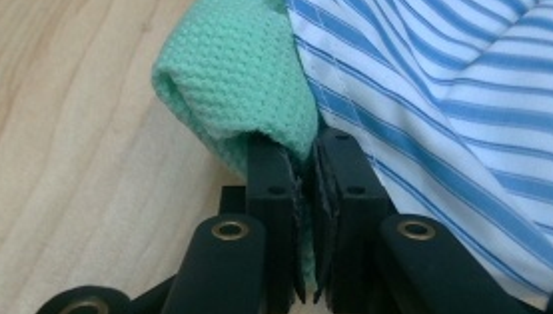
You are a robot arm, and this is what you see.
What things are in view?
A green textured cloth, a blue and white striped cloth, a light wooden surface and a black gripper are in view.
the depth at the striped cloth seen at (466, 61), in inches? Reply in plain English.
In this image, the depth of the striped cloth seen at (466, 61) is roughly 5.5 inches.
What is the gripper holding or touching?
The gripper has part of the green textured cloth between its fingers.
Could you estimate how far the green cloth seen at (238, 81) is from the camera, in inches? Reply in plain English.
The depth of the green cloth seen at (238, 81) is 3.7 inches.
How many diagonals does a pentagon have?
A pentagon has five diagonals.
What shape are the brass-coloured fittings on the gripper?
Round, like rings
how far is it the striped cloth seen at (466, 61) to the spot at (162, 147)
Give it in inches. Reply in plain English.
Taking depth into account, the striped cloth seen at (466, 61) and the spot at (162, 147) are 3.9 inches apart.
